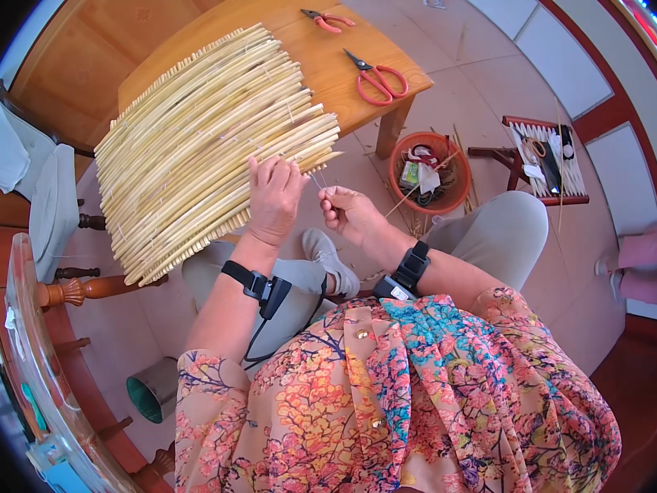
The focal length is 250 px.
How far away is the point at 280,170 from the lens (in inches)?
12.90

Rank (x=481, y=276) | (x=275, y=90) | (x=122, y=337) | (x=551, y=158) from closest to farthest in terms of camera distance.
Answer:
(x=481, y=276)
(x=275, y=90)
(x=551, y=158)
(x=122, y=337)

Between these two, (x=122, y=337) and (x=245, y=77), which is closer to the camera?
(x=245, y=77)

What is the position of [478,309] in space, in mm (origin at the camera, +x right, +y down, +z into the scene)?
(200, 85, 289)

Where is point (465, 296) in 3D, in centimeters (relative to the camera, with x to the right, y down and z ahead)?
(18.3, 6.8, 29.9)

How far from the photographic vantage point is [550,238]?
728mm

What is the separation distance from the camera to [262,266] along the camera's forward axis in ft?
1.18

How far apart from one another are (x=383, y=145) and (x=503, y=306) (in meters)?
0.60

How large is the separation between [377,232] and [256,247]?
0.582 feet

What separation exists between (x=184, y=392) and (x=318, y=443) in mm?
177

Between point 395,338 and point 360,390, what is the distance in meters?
0.06

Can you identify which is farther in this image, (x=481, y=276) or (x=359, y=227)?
(x=359, y=227)

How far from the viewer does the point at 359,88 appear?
0.37 meters

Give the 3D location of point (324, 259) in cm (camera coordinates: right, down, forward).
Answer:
(-1.3, 3.9, 73.9)

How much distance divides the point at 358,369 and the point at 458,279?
18.9cm

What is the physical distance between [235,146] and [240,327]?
0.28 meters

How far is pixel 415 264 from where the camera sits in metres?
0.33

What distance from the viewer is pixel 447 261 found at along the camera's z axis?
0.33 meters

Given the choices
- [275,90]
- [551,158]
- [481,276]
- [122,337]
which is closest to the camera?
[481,276]

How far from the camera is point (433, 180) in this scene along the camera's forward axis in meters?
0.73

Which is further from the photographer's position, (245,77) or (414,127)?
(414,127)

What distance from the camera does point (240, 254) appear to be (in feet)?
1.14

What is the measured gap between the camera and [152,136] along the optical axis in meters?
0.40
